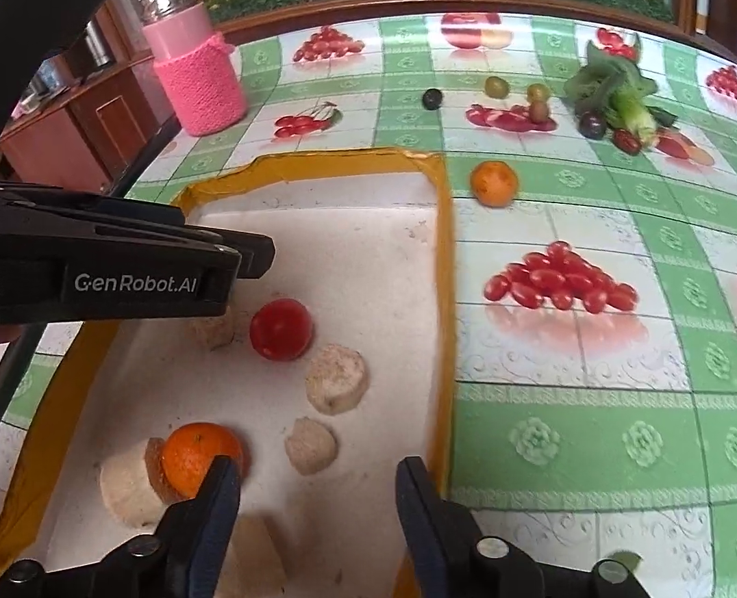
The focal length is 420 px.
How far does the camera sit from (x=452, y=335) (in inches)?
6.10

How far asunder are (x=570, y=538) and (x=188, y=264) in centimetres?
17.2

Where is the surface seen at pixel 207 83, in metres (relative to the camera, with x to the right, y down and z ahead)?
(-0.154, -0.227, 0.367)

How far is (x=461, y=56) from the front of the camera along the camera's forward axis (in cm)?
45.3

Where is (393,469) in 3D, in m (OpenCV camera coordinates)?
(0.012, 0.071, 0.167)

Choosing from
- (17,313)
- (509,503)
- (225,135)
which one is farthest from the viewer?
(225,135)

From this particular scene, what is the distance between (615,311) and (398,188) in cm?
15.0

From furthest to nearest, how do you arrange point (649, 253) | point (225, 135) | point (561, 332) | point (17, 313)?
point (225, 135) → point (649, 253) → point (561, 332) → point (17, 313)

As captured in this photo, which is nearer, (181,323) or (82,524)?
(82,524)

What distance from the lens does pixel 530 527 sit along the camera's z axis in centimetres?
14.5

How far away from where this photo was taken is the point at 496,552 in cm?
7.1

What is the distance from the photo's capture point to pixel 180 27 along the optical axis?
0.319 metres

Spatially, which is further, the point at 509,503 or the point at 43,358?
the point at 43,358

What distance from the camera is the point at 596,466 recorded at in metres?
0.157

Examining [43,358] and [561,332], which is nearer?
[561,332]

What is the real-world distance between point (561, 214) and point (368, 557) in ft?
0.781

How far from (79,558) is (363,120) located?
40.3cm

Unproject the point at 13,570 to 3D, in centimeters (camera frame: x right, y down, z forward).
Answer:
(-7.0, 5.2, 4.7)

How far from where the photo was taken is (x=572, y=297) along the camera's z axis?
0.218 metres

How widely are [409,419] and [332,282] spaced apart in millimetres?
95

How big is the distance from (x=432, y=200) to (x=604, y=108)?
9.21 inches

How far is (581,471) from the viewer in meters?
0.157

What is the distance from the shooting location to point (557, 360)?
0.194 metres
